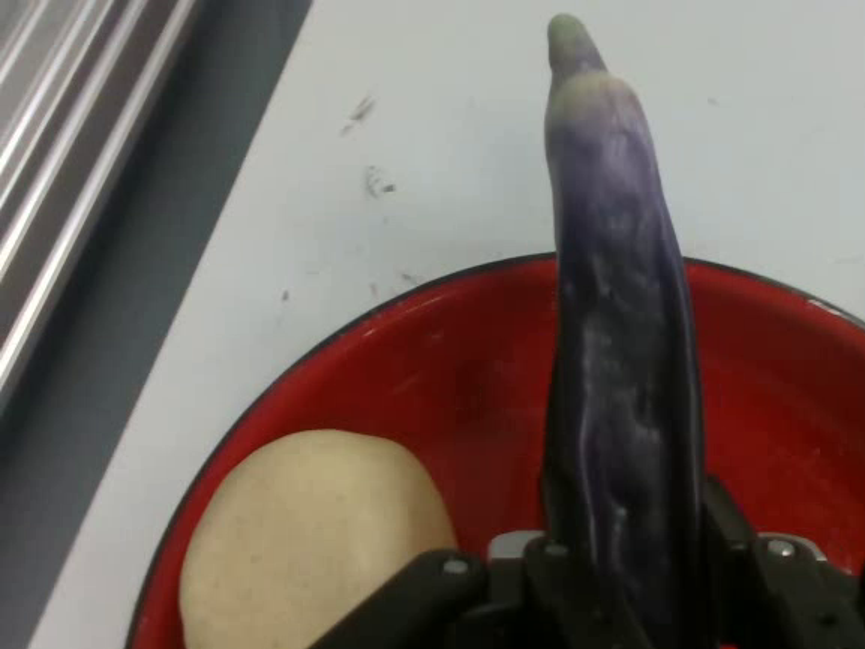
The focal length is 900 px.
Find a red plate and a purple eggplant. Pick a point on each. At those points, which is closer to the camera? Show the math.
Red plate: at (840, 406), depth: about 25.2 cm
Purple eggplant: at (622, 406), depth: about 16.2 cm
Depths: 16.2 < 25.2
Closer to the camera: purple eggplant
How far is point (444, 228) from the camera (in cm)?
32.8
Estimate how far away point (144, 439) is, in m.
0.31
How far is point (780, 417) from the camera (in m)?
0.26
